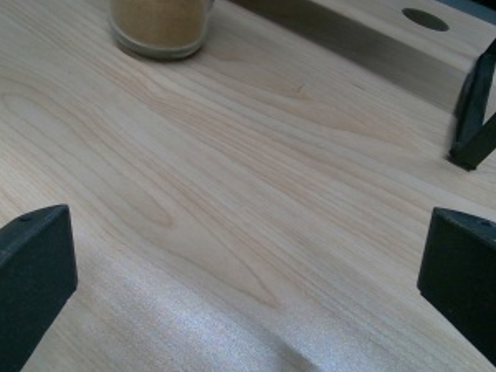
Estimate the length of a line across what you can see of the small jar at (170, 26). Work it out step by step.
Real span ≈ 4.3 cm
Edges: (111, 26), (205, 26)
Span in the image = 205 - 111 = 94 px
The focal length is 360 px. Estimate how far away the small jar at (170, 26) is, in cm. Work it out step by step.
Depth = focal length · real span / span in the image = 360 · 4.3 / 94 = 16.5 cm
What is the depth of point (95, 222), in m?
0.104
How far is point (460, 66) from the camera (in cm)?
23.6
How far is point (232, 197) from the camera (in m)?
0.121
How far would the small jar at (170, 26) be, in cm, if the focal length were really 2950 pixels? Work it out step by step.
Depth = focal length · real span / span in the image = 2950 · 4.3 / 94 = 134.9 cm
